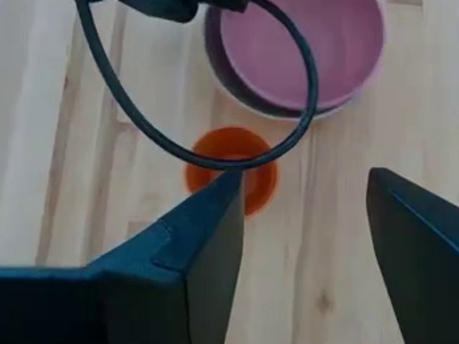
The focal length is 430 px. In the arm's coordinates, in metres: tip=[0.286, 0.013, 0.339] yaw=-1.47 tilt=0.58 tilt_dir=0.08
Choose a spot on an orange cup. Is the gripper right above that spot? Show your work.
Orange cup: pixel (228, 144)
Where the gripper would land: (268, 214)
Error right in the image ≈ -0.037 m
Error up in the image ≈ 0.059 m
Image right, in the arm's axes = (cos(yaw), sin(yaw)) = (cos(-1.47), sin(-1.47)) = (0.101, -0.995)
Image up, in the arm's axes = (-sin(yaw), cos(yaw)) = (0.995, 0.101)
Move = error right * image right + error up * image up = -0.037 * (0.101, -0.995) + 0.059 * (0.995, 0.101) = (0.055, 0.043) m
New position = tip + move = (0.286, 0.013) + (0.055, 0.043) = (0.341, 0.056) m
Length of the move = sqrt(0.055^2 + 0.043^2) = 0.070 m
Lined up (within 0.02 m)? 0.070 >= 0.02, so no
